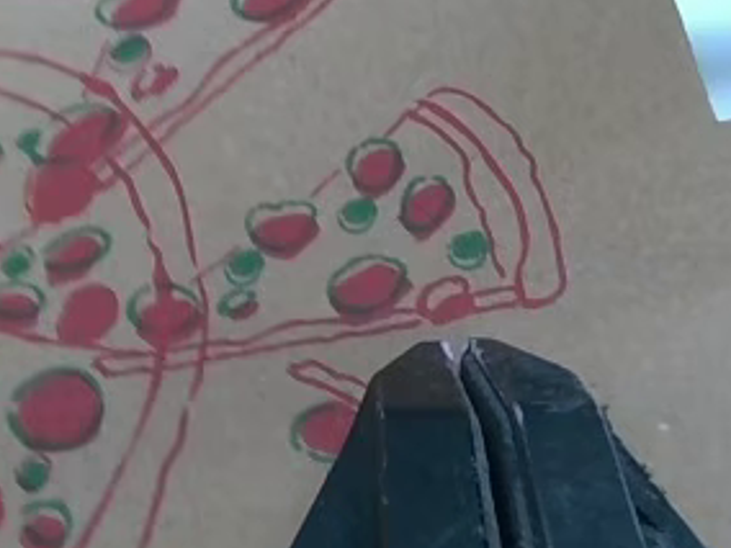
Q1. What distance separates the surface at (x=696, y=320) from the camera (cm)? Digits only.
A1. 10.5

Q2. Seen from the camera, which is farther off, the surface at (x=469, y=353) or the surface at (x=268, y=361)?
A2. surface at (x=268, y=361)

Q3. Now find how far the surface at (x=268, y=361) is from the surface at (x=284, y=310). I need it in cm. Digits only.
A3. 0.7

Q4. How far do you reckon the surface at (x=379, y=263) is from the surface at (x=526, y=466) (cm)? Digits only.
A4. 5.1

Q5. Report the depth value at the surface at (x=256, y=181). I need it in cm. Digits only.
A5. 12.8

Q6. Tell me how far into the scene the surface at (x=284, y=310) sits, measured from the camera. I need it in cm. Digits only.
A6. 11.7

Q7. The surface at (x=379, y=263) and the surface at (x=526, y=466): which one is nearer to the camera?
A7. surface at (x=526, y=466)

